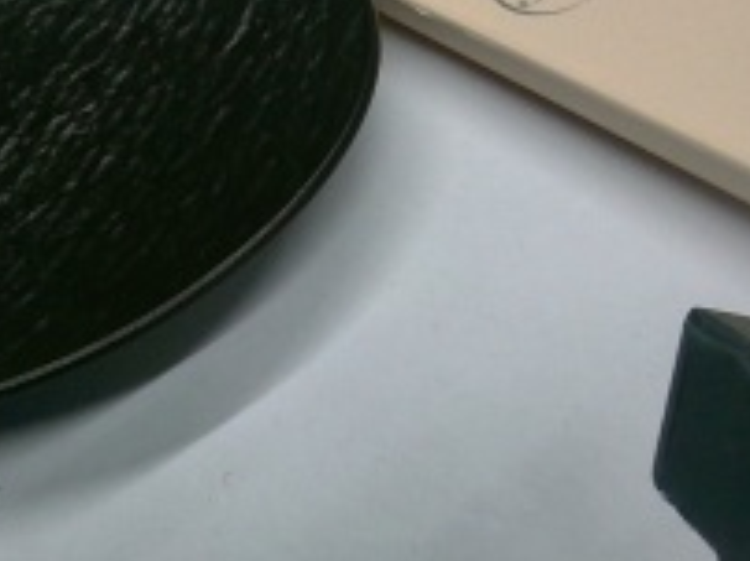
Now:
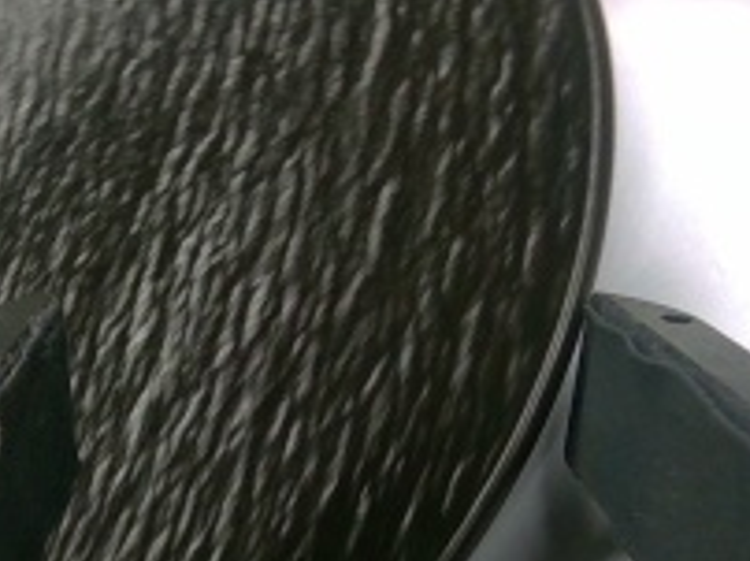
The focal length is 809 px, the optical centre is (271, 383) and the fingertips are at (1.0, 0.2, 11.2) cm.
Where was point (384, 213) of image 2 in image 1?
[218, 121]
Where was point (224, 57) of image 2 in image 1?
[119, 22]
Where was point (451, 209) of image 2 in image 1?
[265, 121]
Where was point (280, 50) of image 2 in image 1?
[164, 25]
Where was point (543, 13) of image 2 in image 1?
[348, 31]
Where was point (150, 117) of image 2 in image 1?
[46, 42]
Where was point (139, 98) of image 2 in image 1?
[39, 30]
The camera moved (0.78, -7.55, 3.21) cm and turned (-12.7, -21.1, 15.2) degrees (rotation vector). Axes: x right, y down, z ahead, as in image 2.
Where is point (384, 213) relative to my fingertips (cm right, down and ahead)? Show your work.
Match in image 1: (218, 121)
Lens distortion: small
Without the rotation = (218, 121) rotated by (12.7, 21.1, -15.2) degrees = (427, -123)
Disparity in y = -123 - 213 = -336 px
Pixels from centre = -123 - 383 = -506 px
Depth = (focal length × move down - pixels from centre × move ahead) / disparity = (809 × (-7.55) - (-506) × 3.21) / (-336) = (-6107.95 - (-1624.26)) / (-336) = -4483.69 / (-336) = 13.3 cm
Right of the camera = (x - centre x) × depth / focal length = (384 - 271) × 13.3 / 809 = 1.9 cm
Down from the camera = (y - centre y) × depth / focal length = (213 - 383) × 13.3 / 809 = -2.8 cm
From the fingertips = (right, down, depth) - fingertips = (1.9, -2.8, 13.3) - (1.0, 0.2, 11.2) = (0.9, -3.0, 2.1) cm
Would the fingertips close on that exact spot? no
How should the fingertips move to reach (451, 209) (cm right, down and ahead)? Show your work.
Match in image 1: (265, 121)
Lens distortion: small
Without the rotation = (265, 121) rotated by (12.7, 21.1, -15.2) degrees = (480, -148)
Disparity in y = -148 - 209 = -357 px
Pixels from centre = -148 - 383 = -531 px
Depth = (focal length × move down - pixels from centre × move ahead) / disparity = (809 × (-7.55) - (-531) × 3.21) / (-357) = (-6107.95 - (-1704.51)) / (-357) = -4403.44 / (-357) = 12.3 cm
Right of the camera = (x - centre x) × depth / focal length = (451 - 271) × 12.3 / 809 = 2.7 cm
Down from the camera = (y - centre y) × depth / focal length = (209 - 383) × 12.3 / 809 = -2.6 cm
From the fingertips = (right, down, depth) - fingertips = (2.7, -2.6, 12.3) - (1.0, 0.2, 11.2) = (1.7, -2.8, 1.1) cm
Would the fingertips close on that exact spot? no
